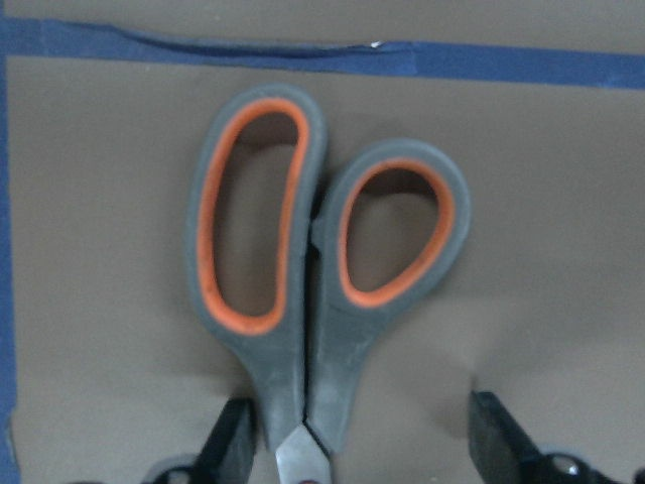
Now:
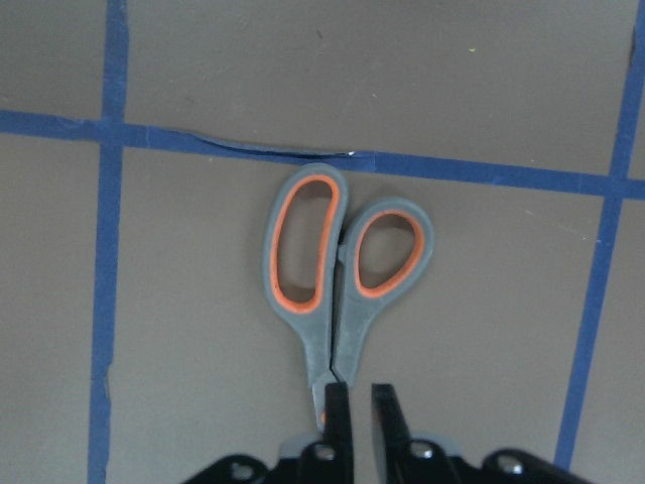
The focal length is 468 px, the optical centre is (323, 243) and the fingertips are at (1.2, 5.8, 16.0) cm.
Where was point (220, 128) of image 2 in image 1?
[161, 15]
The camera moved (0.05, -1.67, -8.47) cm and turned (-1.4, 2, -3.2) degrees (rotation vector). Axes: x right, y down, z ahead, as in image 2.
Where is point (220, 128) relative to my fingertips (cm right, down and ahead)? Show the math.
Match in image 1: (161, 15)
Lens distortion: small
Without the rotation = (161, 15) rotated by (1.4, -2, 3.2) degrees = (154, -12)
Parallax in y = -12 - 128 = -140 px
Pixels from centre = -12 - 243 = -255 px
Depth = (focal length × move down - pixels from centre × move ahead) / parallax = (468 × (-1.67) - (-255) × (-8.47)) / (-140) = (-781.56 - 2159.85) / (-140) = -2941.41 / (-140) = 21.0 cm
Right of the camera = (x - centre x) × depth / focal length = (220 - 323) × 21.0 / 468 = -4.6 cm
Down from the camera = (y - centre y) × depth / focal length = (128 - 243) × 21.0 / 468 = -5.2 cm
From the fingertips = (right, down, depth) - fingertips = (-4.6, -5.2, 21.0) - (1.2, 5.8, 16.0) = (-5.8, -11.0, 5.0) cm
Is that point where the fingertips would close? no
